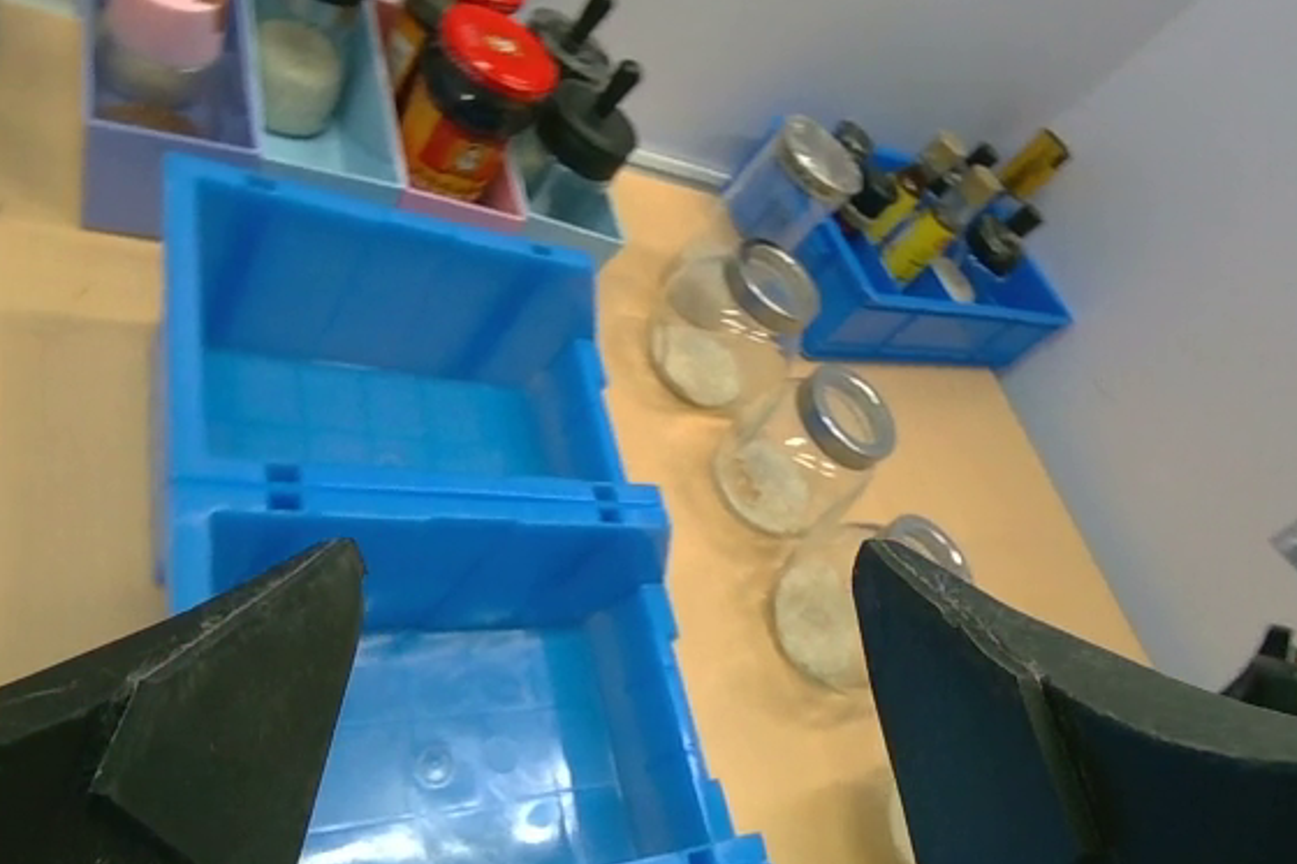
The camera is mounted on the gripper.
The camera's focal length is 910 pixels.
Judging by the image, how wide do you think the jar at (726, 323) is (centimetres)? ~9.9 centimetres.
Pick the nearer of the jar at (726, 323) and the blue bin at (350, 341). The blue bin.
